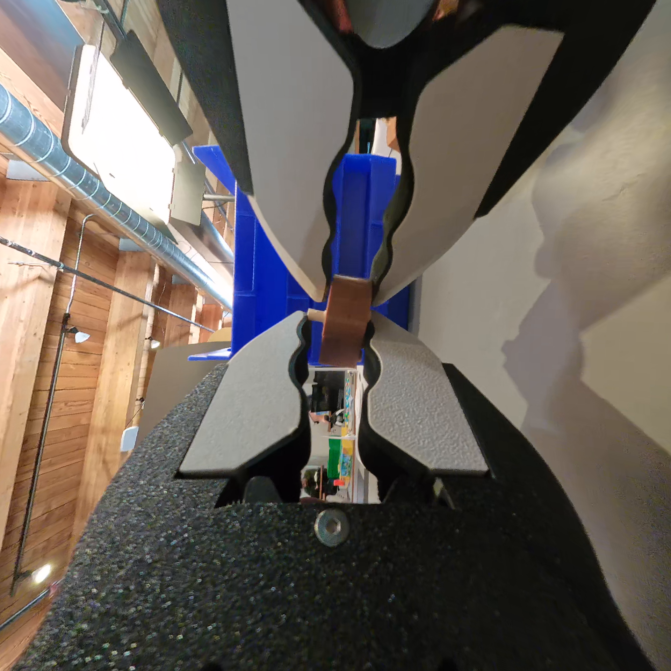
(1) Looking at this photo, what's the depth of point (601, 533)?
Solution: 8.9 centimeters
(2) If I drew a straight line from point (601, 533) to point (41, 162), how long would it be?
Solution: 278.2 centimeters
(3) Estimate the camera's range to point (225, 368).
Solution: 9.1 centimeters
